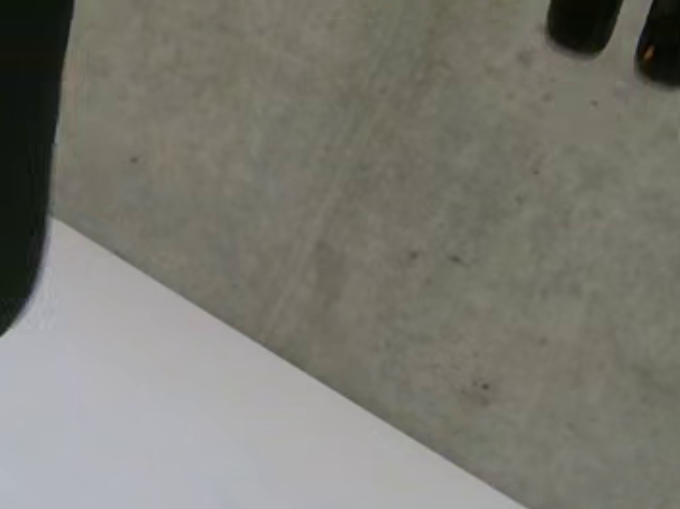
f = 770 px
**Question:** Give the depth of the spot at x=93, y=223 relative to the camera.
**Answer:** about 82 cm

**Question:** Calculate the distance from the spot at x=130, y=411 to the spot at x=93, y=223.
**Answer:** about 34 cm

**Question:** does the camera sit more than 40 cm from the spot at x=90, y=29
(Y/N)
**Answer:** Y

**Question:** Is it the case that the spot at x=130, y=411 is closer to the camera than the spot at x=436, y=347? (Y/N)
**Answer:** Y

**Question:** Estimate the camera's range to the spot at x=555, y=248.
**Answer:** about 66 cm

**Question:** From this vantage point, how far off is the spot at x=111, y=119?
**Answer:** about 80 cm

